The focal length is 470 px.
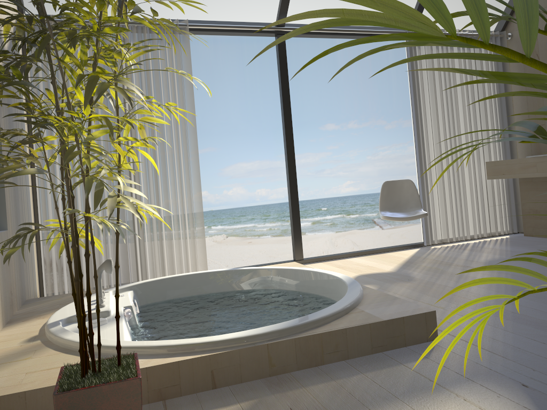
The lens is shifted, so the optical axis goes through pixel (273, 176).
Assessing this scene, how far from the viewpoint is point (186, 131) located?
3.76 meters

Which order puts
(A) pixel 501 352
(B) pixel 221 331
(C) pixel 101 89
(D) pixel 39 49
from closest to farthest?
(C) pixel 101 89
(D) pixel 39 49
(A) pixel 501 352
(B) pixel 221 331

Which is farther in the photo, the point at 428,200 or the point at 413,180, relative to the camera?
the point at 413,180

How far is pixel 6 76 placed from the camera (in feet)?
3.66

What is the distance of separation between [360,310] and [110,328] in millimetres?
1138

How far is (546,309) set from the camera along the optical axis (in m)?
2.31

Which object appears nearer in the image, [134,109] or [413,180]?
[134,109]

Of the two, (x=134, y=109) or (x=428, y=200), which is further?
(x=428, y=200)

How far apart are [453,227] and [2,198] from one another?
379 centimetres

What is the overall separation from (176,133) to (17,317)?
69.5 inches

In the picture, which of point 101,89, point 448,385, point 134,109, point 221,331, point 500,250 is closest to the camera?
point 101,89

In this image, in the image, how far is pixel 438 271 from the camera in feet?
11.2

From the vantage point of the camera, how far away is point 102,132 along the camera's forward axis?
1.21m

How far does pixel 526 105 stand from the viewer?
15.6 ft

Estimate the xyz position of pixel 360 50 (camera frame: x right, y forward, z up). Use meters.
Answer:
(2.75, 14.97, 3.98)

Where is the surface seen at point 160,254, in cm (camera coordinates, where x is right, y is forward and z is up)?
(-89, 371, -61)

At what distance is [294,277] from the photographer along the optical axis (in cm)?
309

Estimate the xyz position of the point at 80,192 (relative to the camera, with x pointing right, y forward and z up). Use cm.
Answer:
(-144, 354, -12)

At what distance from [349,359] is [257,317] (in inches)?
29.6

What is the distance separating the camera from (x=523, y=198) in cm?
472

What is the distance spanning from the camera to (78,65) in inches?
41.9

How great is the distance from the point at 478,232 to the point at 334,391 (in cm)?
356

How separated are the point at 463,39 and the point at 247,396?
1525 mm
